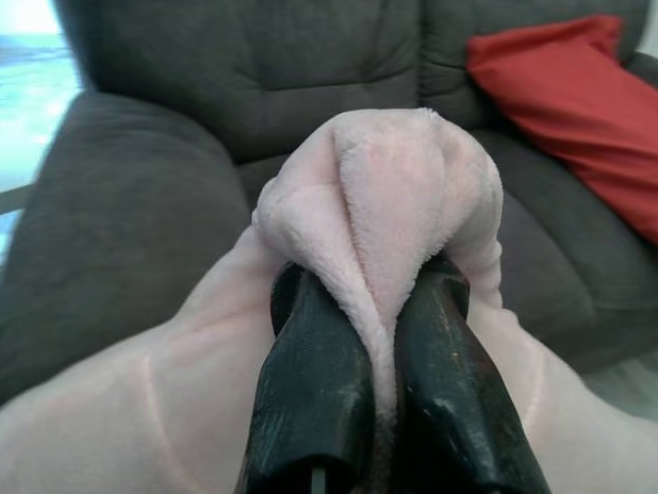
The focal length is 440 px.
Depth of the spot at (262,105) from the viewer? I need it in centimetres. 82.0
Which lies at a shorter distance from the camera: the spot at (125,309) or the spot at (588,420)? spot at (588,420)
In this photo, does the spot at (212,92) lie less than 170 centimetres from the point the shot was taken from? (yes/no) yes
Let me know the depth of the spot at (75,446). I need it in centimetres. 10.9
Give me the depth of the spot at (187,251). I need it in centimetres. 44.3
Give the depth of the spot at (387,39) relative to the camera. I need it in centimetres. 87.8
